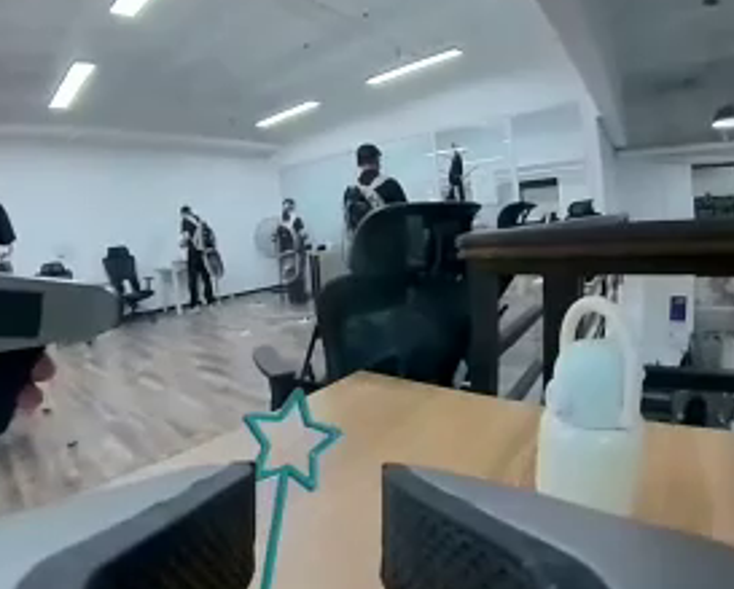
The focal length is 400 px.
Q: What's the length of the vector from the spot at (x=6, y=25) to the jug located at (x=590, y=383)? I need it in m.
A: approx. 5.05 m
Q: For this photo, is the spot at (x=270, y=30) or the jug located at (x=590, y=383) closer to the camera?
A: the jug located at (x=590, y=383)
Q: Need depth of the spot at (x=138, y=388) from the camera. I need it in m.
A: approx. 2.69 m
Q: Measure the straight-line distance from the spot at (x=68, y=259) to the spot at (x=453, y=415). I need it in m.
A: approx. 5.48 m
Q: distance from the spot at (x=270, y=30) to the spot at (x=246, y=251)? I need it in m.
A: approx. 3.08 m
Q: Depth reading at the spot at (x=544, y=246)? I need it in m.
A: approx. 0.65 m
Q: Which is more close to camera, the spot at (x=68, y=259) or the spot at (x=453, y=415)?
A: the spot at (x=453, y=415)
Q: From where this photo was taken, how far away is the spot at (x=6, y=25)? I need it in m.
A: approx. 2.56 m
